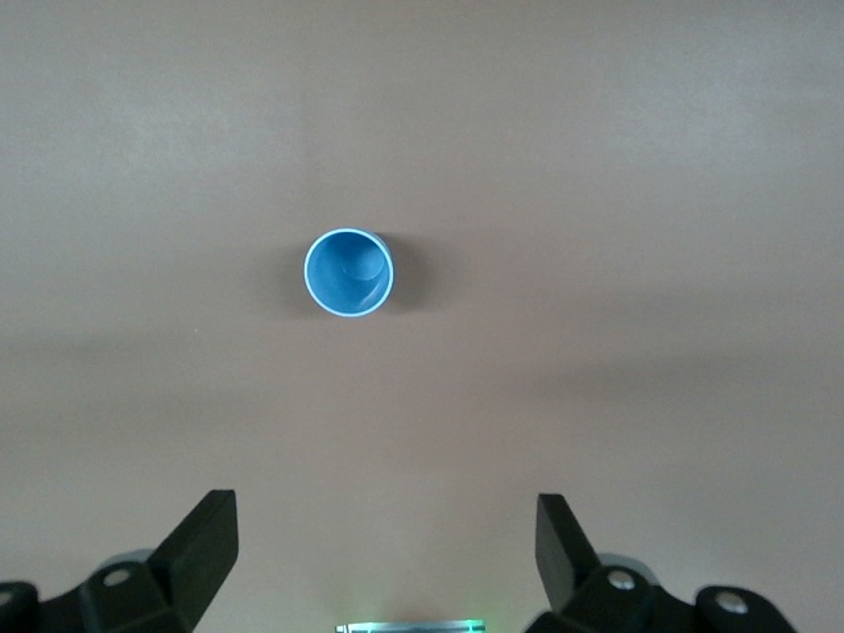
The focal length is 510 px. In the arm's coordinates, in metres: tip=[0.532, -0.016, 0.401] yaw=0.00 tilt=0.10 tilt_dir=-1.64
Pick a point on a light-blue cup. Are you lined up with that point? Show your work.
Light-blue cup: at (350, 260)
Where the gripper would land: (414, 292)
Gap right in the image ≈ -0.069 m
Gap up in the image ≈ 0.037 m
Image right, in the arm's axes = (cos(yaw), sin(yaw)) = (cos(0.00), sin(0.00)) = (1.000, 0.000)
Image up, in the arm's axes = (-sin(yaw), cos(yaw)) = (0.000, 1.000)
Move = gap right × image right + gap up × image up = -0.069 × (1.000, 0.000) + 0.037 × (0.000, 1.000) = (-0.069, 0.037) m
New position = tip + move = (0.532, -0.016) + (-0.069, 0.037) = (0.463, 0.021) m
Length of the move = √((-0.069)² + 0.037²) = 0.078 m
Lined up (within 0.02 m)? 0.078 ≥ 0.02, so no
